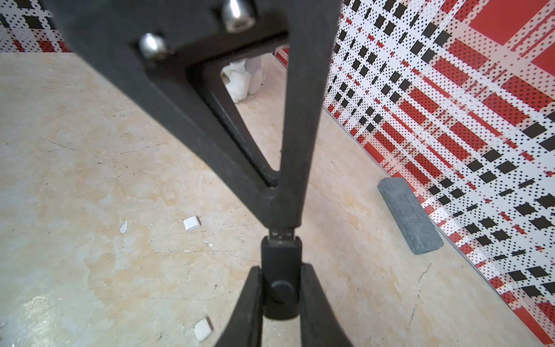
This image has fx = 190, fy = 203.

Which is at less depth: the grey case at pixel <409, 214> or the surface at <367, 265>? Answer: surface at <367, 265>
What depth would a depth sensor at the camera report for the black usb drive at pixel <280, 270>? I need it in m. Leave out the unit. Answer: 0.090
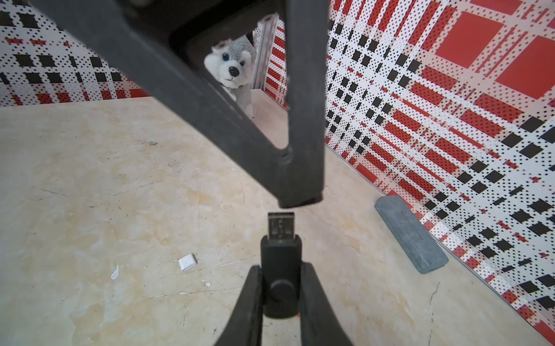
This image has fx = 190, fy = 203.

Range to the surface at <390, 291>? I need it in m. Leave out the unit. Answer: 0.346
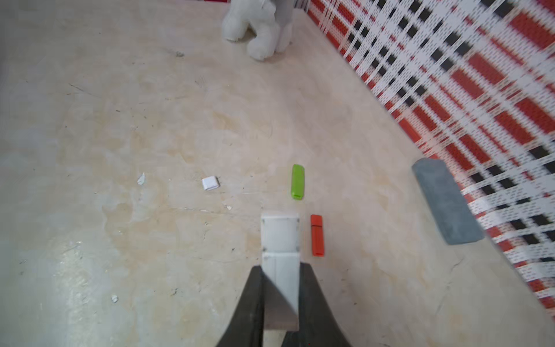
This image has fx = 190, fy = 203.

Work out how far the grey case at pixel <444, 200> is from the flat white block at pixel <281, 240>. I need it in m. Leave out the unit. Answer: 0.421
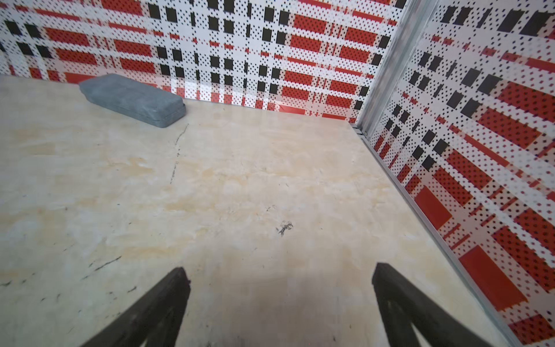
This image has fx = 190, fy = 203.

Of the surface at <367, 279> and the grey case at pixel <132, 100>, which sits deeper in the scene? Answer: grey case at pixel <132, 100>
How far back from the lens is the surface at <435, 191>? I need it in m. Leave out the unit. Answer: 0.346
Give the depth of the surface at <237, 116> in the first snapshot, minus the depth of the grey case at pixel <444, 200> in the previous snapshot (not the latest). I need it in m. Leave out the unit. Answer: -0.289
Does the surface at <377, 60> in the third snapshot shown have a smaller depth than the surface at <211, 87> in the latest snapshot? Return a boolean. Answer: false
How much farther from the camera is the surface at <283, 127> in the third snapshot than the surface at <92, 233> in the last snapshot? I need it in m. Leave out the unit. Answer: 0.189
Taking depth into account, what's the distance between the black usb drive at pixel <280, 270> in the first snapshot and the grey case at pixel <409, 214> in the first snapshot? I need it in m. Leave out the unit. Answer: 0.437
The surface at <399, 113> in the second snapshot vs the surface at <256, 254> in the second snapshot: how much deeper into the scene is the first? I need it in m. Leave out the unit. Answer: 0.169
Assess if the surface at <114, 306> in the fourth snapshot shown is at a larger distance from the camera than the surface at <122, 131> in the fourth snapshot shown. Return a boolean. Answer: false
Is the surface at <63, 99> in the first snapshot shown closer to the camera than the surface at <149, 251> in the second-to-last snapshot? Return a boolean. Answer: false
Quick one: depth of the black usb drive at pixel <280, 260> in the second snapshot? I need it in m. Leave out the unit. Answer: 0.088
